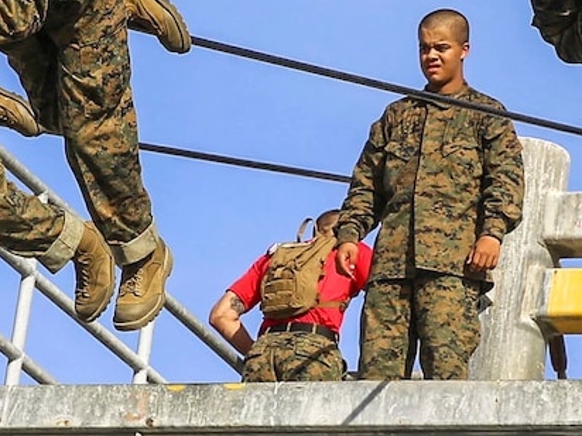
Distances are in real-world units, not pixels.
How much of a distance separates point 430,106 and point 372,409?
96.0 inches

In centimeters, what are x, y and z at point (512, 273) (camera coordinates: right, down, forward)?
(110, 27, 2131)

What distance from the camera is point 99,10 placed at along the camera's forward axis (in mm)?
16567

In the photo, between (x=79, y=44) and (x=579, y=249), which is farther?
(x=579, y=249)

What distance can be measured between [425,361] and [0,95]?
2773mm

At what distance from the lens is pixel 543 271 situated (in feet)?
70.0

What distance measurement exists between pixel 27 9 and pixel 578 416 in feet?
8.12

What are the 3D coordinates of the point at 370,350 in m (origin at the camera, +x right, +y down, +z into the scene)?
(0.32, 0.53, 17.16)

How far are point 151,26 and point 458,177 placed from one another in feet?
4.68

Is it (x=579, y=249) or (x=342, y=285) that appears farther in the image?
(x=579, y=249)

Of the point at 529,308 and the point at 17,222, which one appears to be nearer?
the point at 17,222

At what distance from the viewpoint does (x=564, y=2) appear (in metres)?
15.3

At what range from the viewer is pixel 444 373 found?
17.0 meters

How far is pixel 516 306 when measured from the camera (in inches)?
830

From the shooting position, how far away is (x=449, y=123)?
17826 mm

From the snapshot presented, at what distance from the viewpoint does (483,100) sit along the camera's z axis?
17896 mm

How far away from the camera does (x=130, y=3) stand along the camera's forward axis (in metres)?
17.0

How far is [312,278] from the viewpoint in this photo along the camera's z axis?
18015 millimetres

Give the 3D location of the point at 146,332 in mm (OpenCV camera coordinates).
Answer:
(-691, 546, 20472)

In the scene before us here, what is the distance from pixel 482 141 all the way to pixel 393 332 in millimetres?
1009

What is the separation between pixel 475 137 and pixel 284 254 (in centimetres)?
111
